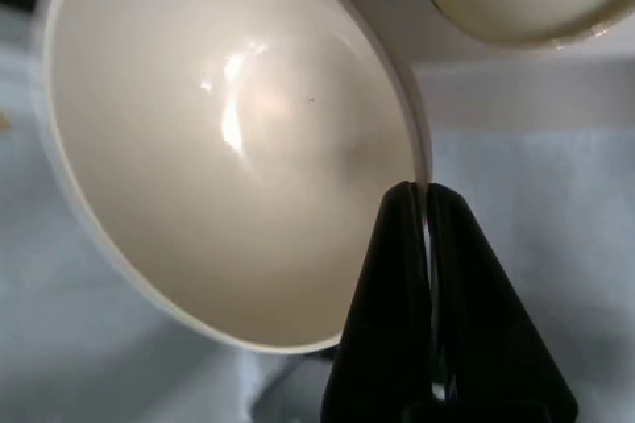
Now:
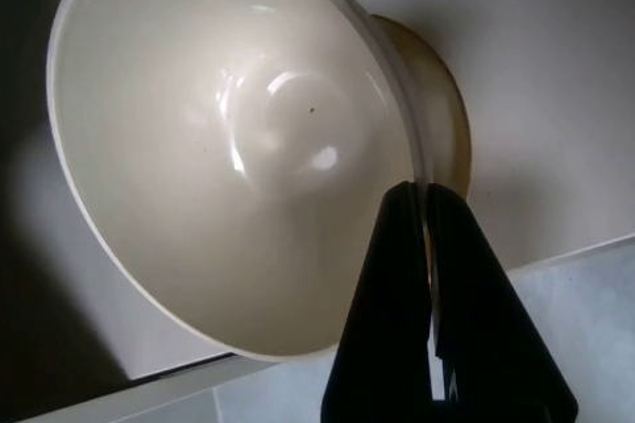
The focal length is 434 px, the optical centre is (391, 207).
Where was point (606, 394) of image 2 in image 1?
[594, 250]
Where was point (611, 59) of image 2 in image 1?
out of view
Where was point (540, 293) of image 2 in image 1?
[572, 155]
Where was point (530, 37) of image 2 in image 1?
out of view
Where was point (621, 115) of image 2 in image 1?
out of view
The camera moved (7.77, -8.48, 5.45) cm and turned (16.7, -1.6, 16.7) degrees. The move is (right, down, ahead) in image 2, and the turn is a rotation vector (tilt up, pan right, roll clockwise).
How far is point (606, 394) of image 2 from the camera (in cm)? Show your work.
Match in image 1: (594, 250)
Lens distortion: small
Corrected for the turn = (594, 250) rotated by (-16.7, 1.6, -16.7) degrees = (643, 316)
Parallax in y = 316 - 394 = -78 px
Pixels from centre = 316 - 207 = 109 px
Depth = (focal length × move down - pixels from centre × move ahead) / parallax = (434 × (-8.48) - 109 × 5.45) / (-78) = (-3680.32 - 594.05) / (-78) = -4274.37 / (-78) = 54.8 cm
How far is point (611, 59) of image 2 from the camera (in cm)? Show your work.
Match in image 1: out of view, so can't triangulate
Estimated depth ≈ 18.9 cm
